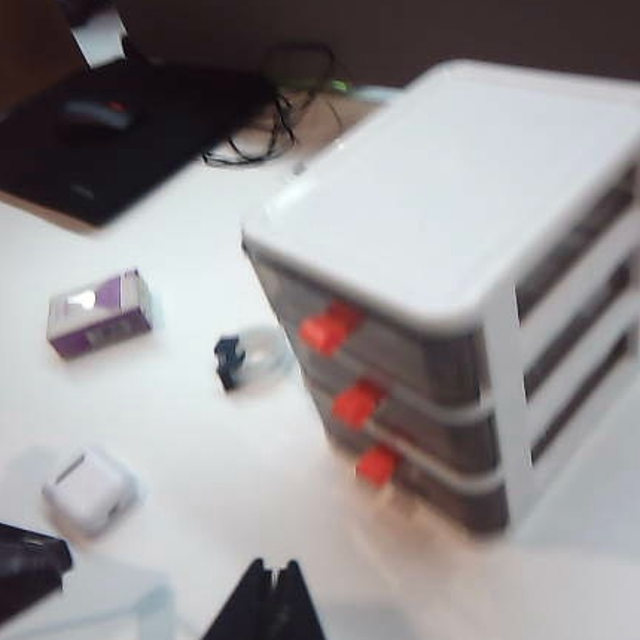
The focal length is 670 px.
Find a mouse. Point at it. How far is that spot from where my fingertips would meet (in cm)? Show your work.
Where the fingertips would meet: pixel (277, 588), depth ~ 9.6 cm
Mouse: pixel (85, 118), depth ~ 78.6 cm
Ahead = object depth - fingertip depth = 78.6 - 9.6 = 69.0 cm
Right of the fingertips ~ -28.6 cm
Down from the fingertips ~ -27.6 cm
Straight-line distance = sqrt(ahead**2 + right**2 + down**2) = sqrt(69.0**2 + (-28.6)**2 + (-27.6)**2) = 79.6 cm
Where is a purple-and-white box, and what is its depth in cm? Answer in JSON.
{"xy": [101, 313], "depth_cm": 52.1}
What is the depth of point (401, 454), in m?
0.34
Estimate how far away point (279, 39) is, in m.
0.75
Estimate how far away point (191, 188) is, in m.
0.70
